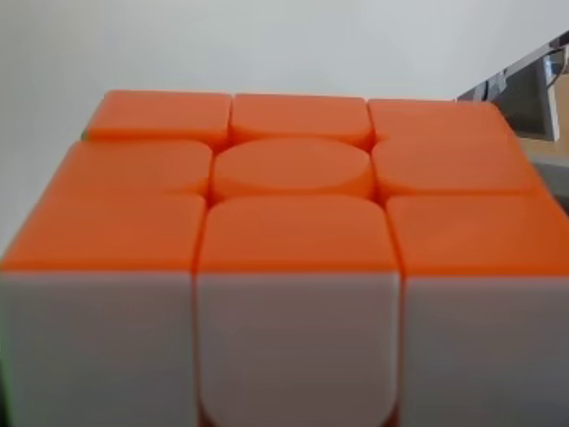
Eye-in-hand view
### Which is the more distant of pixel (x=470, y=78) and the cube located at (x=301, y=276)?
Farther: pixel (x=470, y=78)

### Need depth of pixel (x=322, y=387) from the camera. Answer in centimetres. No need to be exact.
Pixel (x=322, y=387) sits about 9 centimetres away.

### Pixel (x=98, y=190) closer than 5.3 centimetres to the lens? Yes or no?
No.

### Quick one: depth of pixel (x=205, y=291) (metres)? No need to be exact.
The camera is 0.08 metres from pixel (x=205, y=291).

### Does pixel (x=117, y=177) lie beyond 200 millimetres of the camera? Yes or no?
No.

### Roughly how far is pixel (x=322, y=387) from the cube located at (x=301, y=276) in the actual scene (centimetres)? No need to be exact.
Roughly 1 centimetre.

